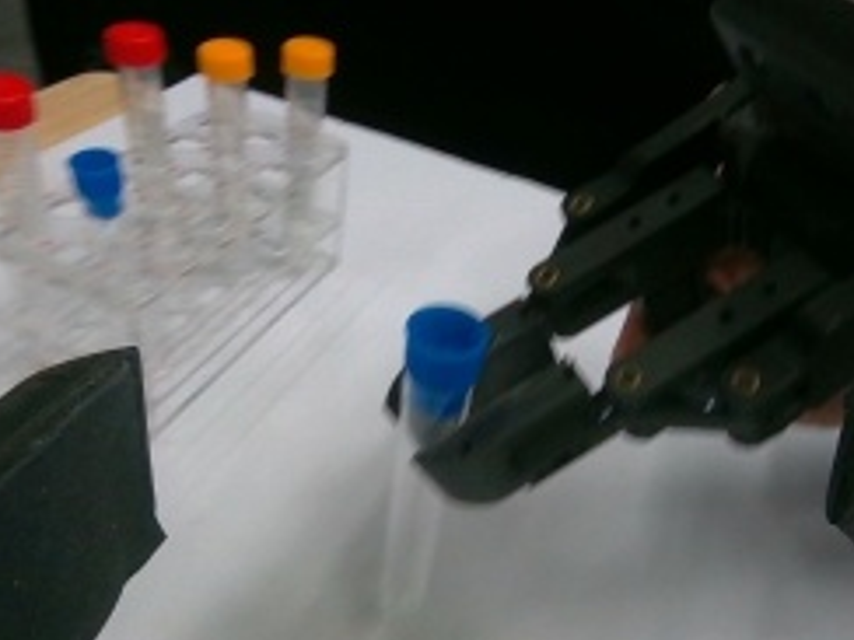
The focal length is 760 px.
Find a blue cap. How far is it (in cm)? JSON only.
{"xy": [449, 333], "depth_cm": 15.6}
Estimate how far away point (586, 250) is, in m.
0.18
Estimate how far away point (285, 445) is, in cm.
31.8
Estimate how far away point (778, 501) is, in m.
0.33
